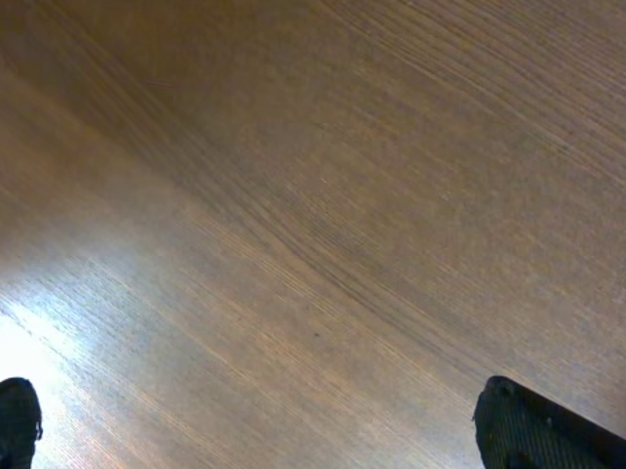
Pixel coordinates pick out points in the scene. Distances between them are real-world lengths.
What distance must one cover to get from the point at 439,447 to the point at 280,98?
29.4 cm

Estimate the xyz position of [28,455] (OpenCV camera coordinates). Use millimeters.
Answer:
(-59, 46, 86)

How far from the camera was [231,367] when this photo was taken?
1.218 ft

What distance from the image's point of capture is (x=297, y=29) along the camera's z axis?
0.340 meters

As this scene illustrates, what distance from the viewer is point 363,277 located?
13.73 inches

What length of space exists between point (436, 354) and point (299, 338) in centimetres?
10.4

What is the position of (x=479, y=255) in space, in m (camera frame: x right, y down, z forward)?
(0.118, 0.015, 0.336)

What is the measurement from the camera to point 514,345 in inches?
13.30

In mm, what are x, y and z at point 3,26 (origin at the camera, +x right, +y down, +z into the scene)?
(-276, -186, 373)

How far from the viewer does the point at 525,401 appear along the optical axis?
0.084 metres

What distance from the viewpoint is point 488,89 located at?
326 mm

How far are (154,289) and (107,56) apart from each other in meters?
0.202

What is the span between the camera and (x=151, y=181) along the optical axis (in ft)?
1.202

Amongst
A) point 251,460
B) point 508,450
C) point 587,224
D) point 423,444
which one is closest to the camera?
point 508,450

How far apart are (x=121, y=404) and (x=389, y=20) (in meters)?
0.390

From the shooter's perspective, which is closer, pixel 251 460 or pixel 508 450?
pixel 508 450

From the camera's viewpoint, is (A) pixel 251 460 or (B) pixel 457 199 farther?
(A) pixel 251 460

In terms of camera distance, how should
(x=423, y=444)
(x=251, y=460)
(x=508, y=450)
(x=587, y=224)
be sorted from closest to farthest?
(x=508, y=450) → (x=587, y=224) → (x=423, y=444) → (x=251, y=460)

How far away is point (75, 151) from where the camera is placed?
1.226 ft

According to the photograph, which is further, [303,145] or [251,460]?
[251,460]

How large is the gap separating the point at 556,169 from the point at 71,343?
0.419 meters

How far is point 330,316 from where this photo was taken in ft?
1.165

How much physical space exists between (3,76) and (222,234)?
250 millimetres
